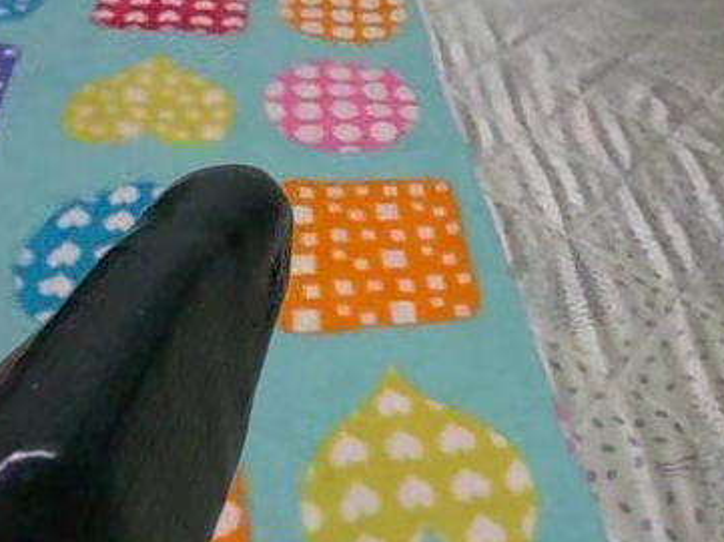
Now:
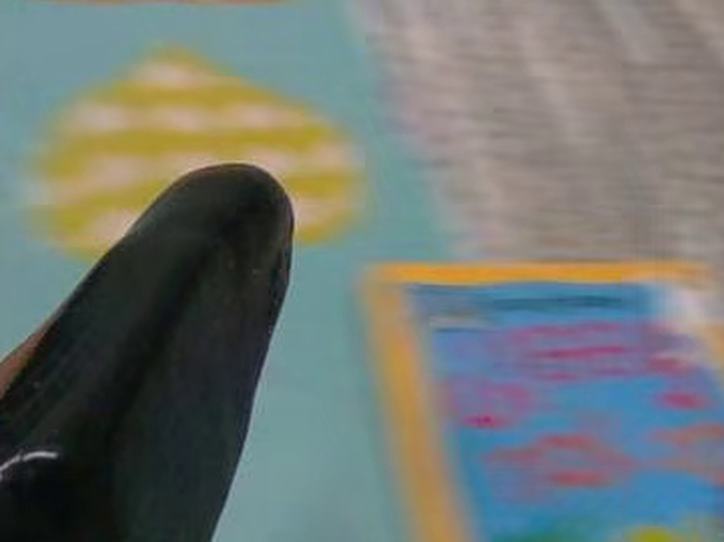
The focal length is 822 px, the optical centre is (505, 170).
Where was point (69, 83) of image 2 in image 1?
[325, 416]
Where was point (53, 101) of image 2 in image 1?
[315, 434]
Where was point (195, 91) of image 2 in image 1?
[415, 417]
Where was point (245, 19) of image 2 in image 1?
[449, 339]
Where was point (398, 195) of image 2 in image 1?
[573, 513]
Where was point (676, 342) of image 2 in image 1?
out of view
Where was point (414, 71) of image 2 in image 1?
[582, 378]
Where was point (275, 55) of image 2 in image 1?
[473, 374]
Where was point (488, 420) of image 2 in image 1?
out of view
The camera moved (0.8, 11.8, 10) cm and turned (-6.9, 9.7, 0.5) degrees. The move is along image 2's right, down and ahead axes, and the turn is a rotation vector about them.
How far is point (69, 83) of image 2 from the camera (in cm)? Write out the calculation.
In image 1: (325, 416)
Lens distortion: small
Without the rotation = (325, 416) rotated by (6.9, -9.7, -0.5) degrees = (181, 323)
Disparity in y = 323 - 83 = 240 px
Pixels from centre = 323 - 170 = 153 px
Depth = (focal length * move down - pixels from centre * move ahead) / disparity = (822 * 11.8 - 153 * 10) / 240 = (9699.6 - 1530) / 240 = 8169.6 / 240 = 34.0 cm
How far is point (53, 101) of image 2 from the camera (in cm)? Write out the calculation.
In image 1: (315, 434)
Lens distortion: small
Without the rotation = (315, 434) rotated by (6.9, -9.7, -0.5) degrees = (172, 342)
Disparity in y = 342 - 101 = 241 px
Pixels from centre = 342 - 170 = 172 px
Depth = (focal length * move down - pixels from centre * move ahead) / disparity = (822 * 11.8 - 172 * 10) / 241 = (9699.6 - 1720) / 241 = 7979.6 / 241 = 33.1 cm
